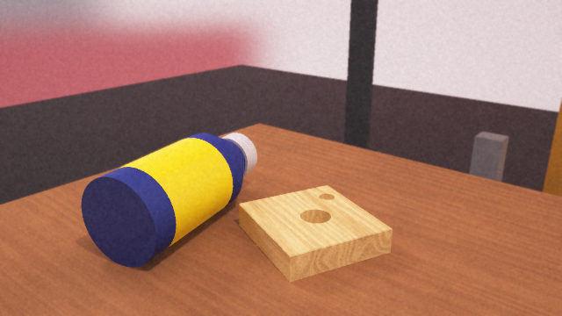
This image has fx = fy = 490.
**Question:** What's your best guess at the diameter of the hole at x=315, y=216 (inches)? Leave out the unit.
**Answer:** 0.7

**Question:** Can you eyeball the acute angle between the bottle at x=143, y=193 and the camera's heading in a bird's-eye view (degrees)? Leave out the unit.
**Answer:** 27

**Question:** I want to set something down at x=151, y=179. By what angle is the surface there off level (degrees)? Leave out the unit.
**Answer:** 31

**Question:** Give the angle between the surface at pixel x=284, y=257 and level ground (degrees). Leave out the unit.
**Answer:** 89

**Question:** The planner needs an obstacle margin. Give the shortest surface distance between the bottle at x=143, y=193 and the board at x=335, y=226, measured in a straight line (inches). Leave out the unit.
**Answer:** 0.3

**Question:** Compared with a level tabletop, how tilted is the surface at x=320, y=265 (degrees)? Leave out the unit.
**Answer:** 90

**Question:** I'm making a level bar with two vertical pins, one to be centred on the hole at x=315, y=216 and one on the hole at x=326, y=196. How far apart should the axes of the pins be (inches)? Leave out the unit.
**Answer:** 1.1

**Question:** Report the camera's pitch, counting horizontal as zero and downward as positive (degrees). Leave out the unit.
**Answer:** 20

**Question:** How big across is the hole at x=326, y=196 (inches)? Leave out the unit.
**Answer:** 0.4

